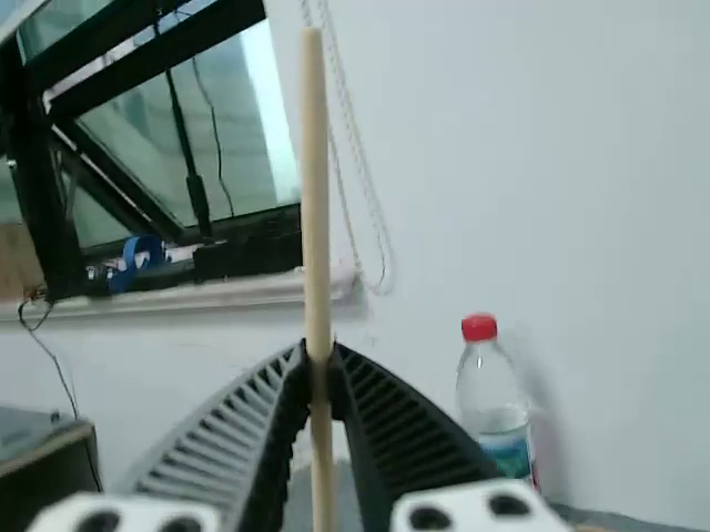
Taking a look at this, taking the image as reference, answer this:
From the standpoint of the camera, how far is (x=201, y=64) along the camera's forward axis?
1072mm

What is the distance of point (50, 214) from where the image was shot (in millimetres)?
1239

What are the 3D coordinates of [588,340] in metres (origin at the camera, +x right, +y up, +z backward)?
(0.223, -0.070, -0.477)

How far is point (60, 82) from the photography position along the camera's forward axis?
44.44 inches

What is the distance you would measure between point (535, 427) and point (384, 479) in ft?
1.598

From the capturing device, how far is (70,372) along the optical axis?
1071 millimetres

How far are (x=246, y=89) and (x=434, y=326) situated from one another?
0.695 meters

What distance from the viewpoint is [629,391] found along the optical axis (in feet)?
1.520

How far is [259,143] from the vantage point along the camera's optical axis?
1039mm

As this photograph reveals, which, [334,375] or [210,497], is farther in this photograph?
[334,375]

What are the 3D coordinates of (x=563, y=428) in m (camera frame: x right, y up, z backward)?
(0.209, -0.161, -0.502)

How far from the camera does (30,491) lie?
115.5 cm

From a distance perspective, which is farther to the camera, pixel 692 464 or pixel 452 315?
pixel 452 315

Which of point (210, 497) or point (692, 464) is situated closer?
point (210, 497)

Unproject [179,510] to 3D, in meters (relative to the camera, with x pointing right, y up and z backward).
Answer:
(-0.025, -0.034, -0.071)

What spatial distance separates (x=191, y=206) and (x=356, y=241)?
70.3cm

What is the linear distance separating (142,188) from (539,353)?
1.090 meters

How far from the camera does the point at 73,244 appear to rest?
1.251 metres

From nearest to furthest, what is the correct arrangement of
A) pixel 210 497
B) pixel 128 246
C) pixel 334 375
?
pixel 210 497 → pixel 334 375 → pixel 128 246

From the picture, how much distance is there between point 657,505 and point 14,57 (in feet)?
4.743

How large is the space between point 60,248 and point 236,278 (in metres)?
0.742

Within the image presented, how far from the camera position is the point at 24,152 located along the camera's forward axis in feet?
4.000

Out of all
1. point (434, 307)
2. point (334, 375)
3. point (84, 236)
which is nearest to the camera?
point (334, 375)
